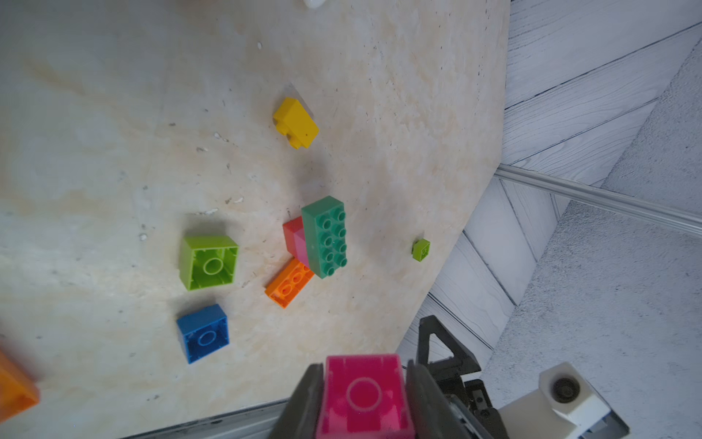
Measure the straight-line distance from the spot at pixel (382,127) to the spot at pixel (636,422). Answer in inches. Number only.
31.6
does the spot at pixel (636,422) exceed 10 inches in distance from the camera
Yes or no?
Yes.
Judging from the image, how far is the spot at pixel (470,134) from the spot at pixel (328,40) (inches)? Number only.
16.3
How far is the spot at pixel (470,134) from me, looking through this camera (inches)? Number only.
20.7
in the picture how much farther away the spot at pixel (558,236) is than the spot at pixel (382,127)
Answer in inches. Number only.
15.5
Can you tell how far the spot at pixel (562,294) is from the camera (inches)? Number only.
25.7
